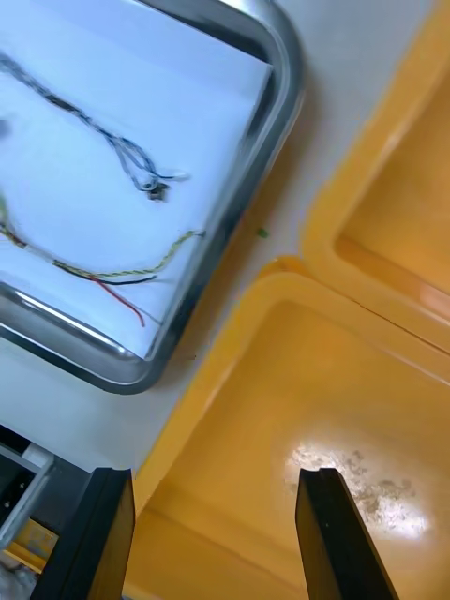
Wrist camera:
> Tell me the distance from the viewpoint to the surface at (195, 239).
(A) 0.478m
(B) 0.250m
(B)
> Under 0.1m from the camera, the surface at (361, 240)?
(A) No
(B) Yes
(A)
> Is the surface at (332, 283) farther from the camera than the surface at (207, 442)?
(A) No
(B) Yes
(A)
> Which would the camera see as farther away: the surface at (86, 26) or the surface at (263, 439)?
(A) the surface at (86, 26)
(B) the surface at (263, 439)
(B)
> Tell me the distance from the viewpoint to the surface at (262, 403).
(A) 0.289m
(B) 0.601m
(A)
> how far is the surface at (361, 240) from the surface at (207, 442) in real life
(A) 0.811m
(B) 0.202m
(C) 0.321m
(D) 0.510m
(B)
> If you stretched a string from the surface at (263, 439) straight to the surface at (332, 283), how long would it be?
(A) 0.172m
(B) 0.103m
(A)
